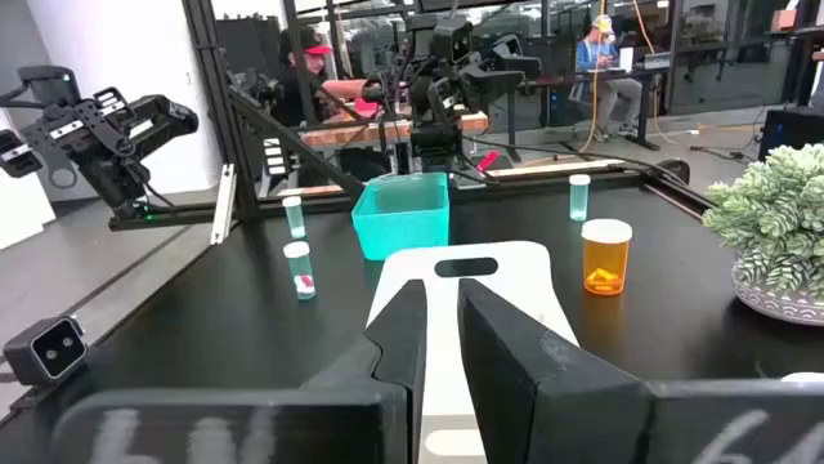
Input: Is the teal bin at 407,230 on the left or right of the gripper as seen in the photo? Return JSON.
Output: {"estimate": "left"}
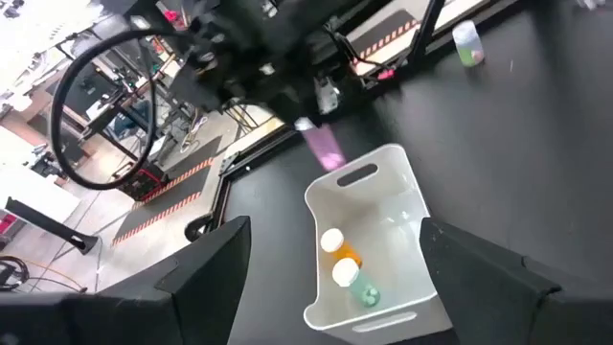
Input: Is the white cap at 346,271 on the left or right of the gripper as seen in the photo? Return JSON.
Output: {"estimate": "right"}
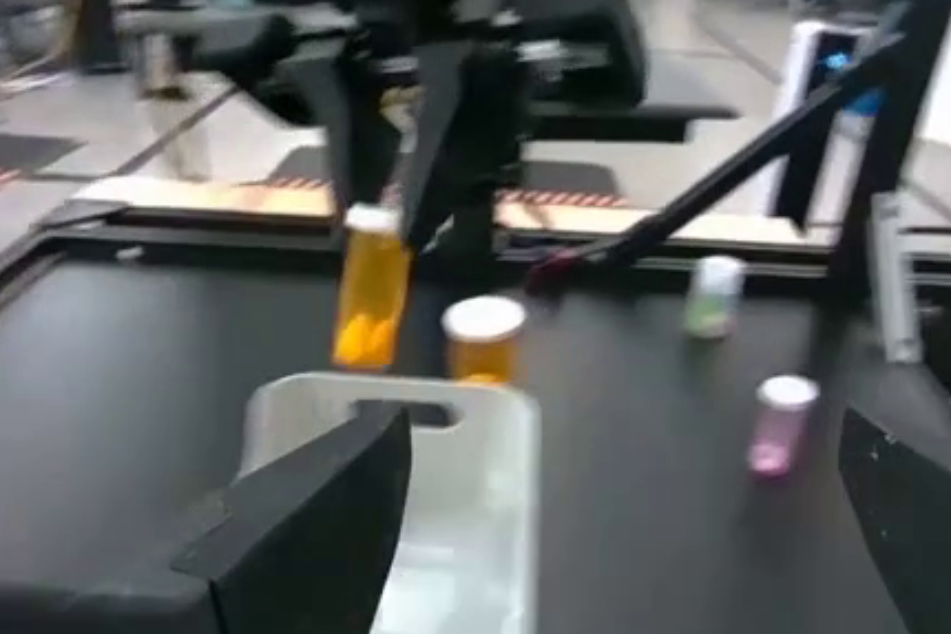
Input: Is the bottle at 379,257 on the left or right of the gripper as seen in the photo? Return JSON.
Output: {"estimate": "left"}
